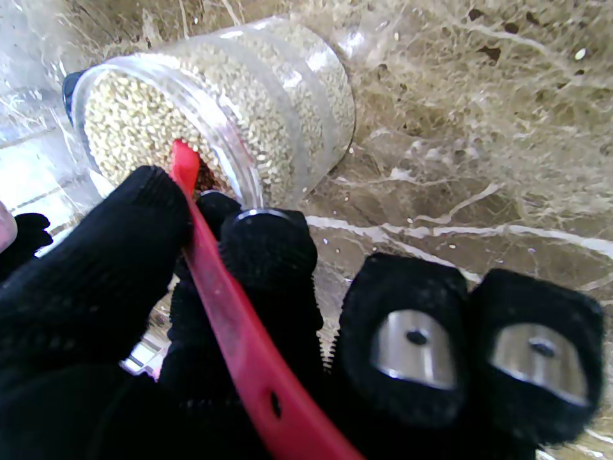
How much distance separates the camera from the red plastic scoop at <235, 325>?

Its depth is about 7.0cm.

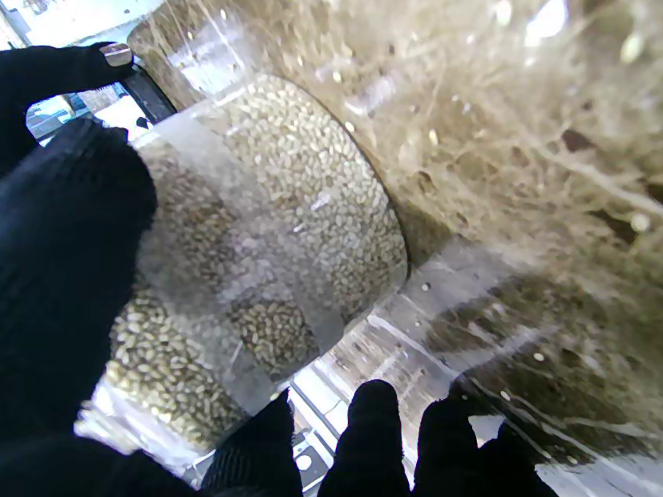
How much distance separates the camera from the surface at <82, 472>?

Its depth is about 5.2cm.

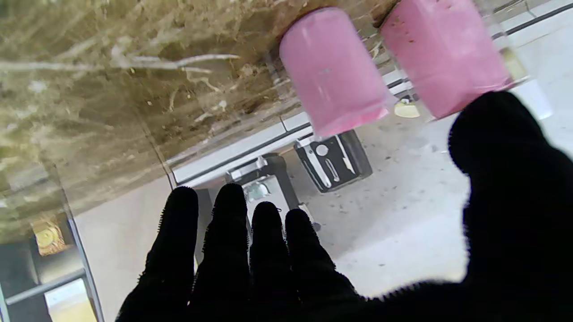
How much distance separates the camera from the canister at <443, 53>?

Its depth is about 19.2cm.

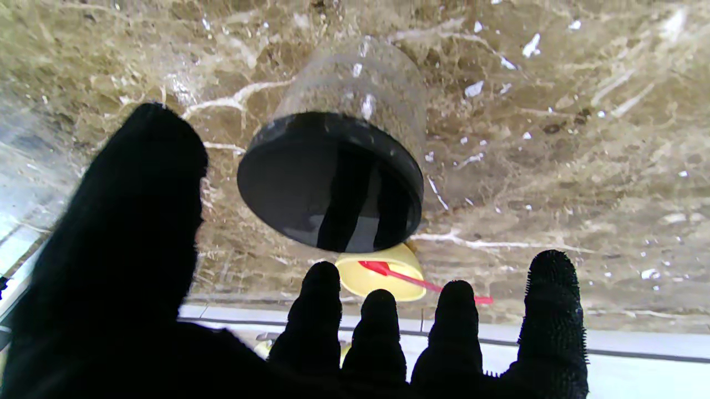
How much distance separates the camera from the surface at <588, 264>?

Its depth is about 30.5cm.

